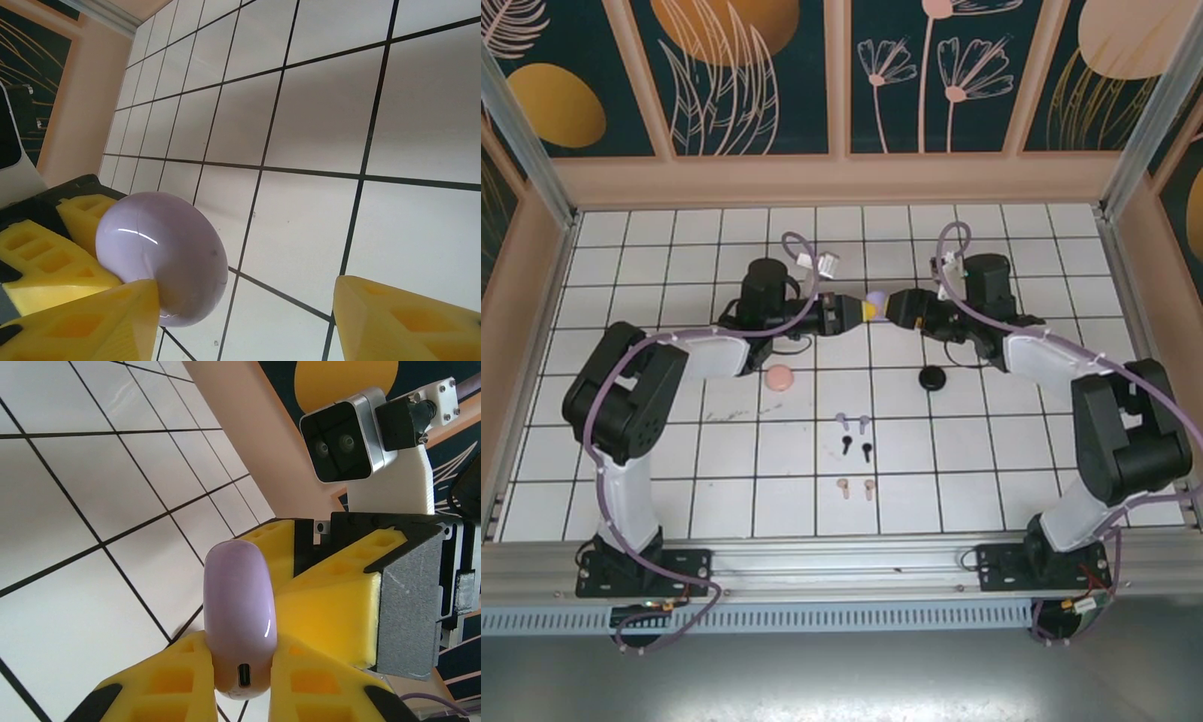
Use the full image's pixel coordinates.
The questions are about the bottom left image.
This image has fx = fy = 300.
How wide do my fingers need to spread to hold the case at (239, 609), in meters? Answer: Approximately 0.019 meters.
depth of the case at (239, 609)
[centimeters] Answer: It's 7.7 centimeters away.
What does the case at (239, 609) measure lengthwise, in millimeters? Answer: About 45 millimeters.
